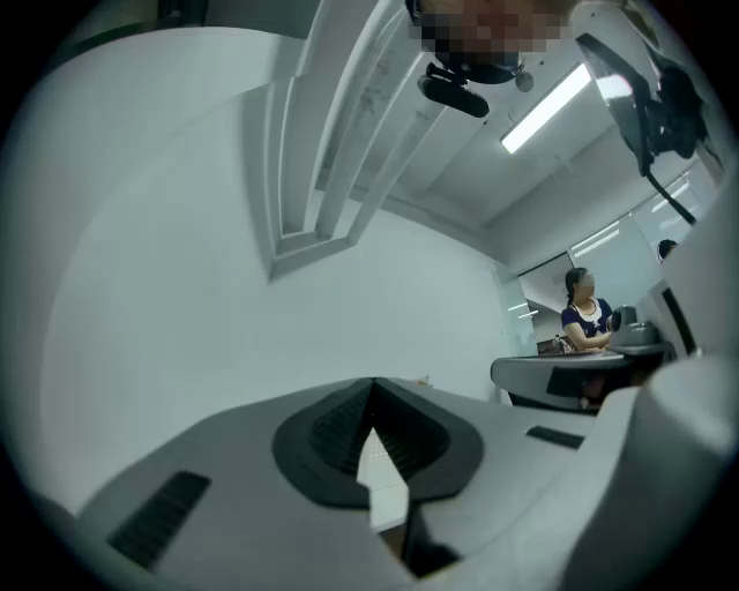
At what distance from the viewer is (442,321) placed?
1.330 metres

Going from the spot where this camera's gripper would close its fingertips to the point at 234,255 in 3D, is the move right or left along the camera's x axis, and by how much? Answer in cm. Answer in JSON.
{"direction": "left", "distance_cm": 42.3}

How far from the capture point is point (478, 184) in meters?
2.091

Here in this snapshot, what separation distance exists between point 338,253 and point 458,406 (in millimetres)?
1195

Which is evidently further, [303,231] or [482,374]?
[482,374]

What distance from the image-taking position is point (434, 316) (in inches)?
51.72

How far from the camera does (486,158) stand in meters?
1.705

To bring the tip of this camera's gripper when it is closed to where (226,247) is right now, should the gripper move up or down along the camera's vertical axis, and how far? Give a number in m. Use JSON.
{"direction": "up", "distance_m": 0.181}

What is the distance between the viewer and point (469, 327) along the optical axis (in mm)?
1439

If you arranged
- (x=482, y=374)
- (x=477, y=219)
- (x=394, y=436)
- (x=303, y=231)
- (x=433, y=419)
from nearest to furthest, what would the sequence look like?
(x=433, y=419), (x=394, y=436), (x=303, y=231), (x=482, y=374), (x=477, y=219)

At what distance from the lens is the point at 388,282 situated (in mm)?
1256

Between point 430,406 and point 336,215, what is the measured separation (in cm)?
109.8

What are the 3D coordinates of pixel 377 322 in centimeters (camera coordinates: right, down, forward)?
(4.1, 18.0, 109.7)

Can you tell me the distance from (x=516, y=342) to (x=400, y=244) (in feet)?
6.114

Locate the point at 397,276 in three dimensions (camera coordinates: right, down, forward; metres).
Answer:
(0.208, -0.138, 1.315)

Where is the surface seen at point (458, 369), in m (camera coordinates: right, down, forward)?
(0.692, 0.593, 1.216)

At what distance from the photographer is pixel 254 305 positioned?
0.732m

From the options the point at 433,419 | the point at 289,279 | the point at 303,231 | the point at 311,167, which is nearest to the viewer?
the point at 433,419

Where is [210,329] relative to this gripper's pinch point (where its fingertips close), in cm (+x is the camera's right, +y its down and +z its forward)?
(-41.8, 3.7, 24.0)

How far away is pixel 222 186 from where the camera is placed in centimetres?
27.9

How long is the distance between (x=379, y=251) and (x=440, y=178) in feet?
5.707

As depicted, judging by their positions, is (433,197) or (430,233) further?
(433,197)

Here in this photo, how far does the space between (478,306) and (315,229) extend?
1662 mm

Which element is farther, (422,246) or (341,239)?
(422,246)

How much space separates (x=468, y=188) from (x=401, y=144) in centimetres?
226.8

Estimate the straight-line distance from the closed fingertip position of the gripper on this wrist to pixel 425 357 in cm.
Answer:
116.1

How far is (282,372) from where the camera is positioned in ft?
2.560
